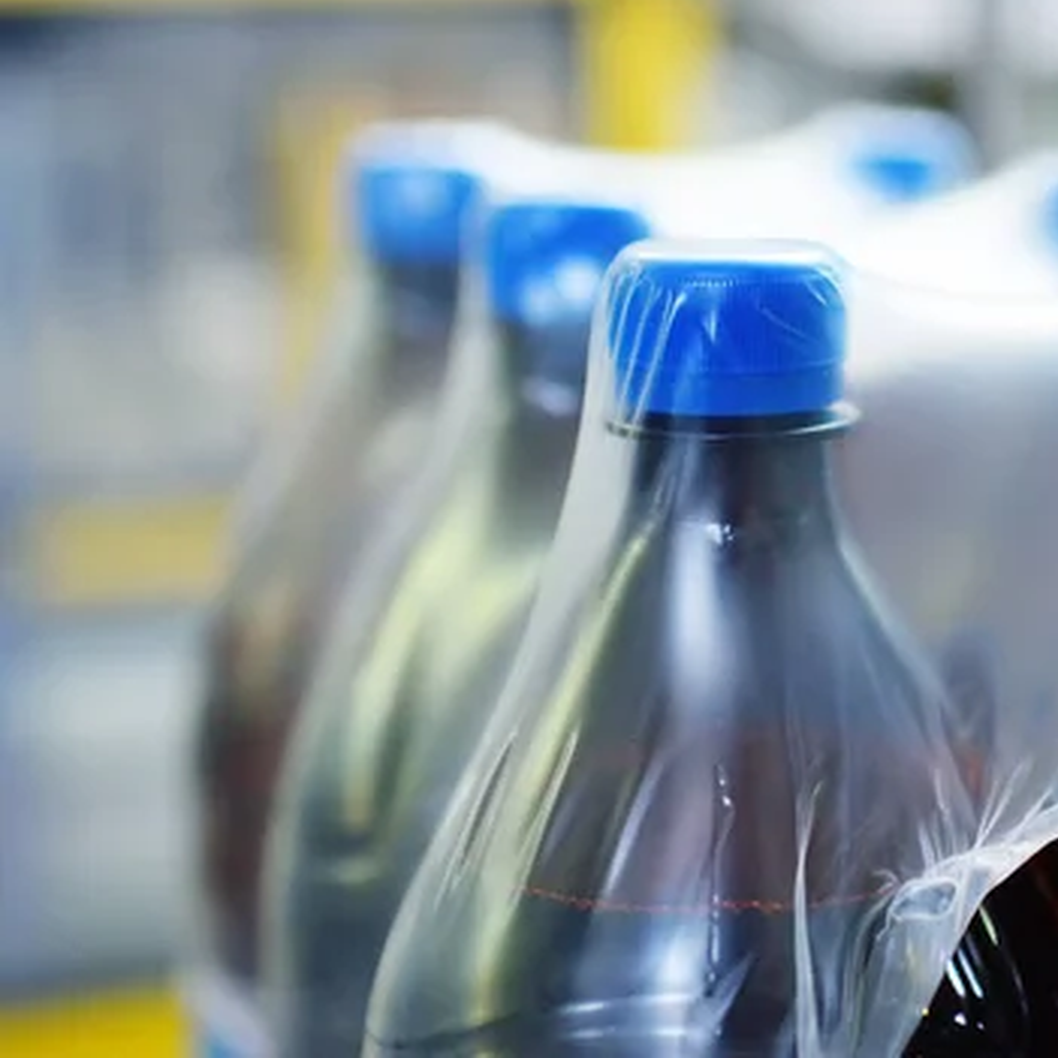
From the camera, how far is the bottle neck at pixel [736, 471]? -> 395 millimetres
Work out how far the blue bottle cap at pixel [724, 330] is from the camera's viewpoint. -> 388 millimetres
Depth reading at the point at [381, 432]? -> 551 millimetres
